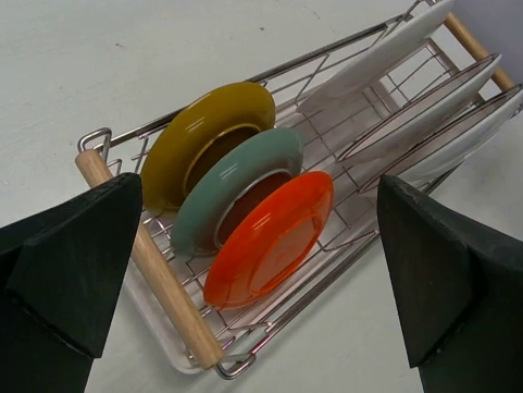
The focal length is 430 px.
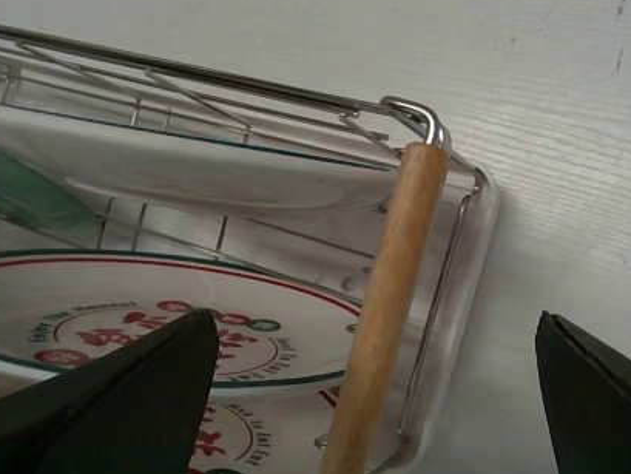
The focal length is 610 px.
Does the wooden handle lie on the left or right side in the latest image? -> right
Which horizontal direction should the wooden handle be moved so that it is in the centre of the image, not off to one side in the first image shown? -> right
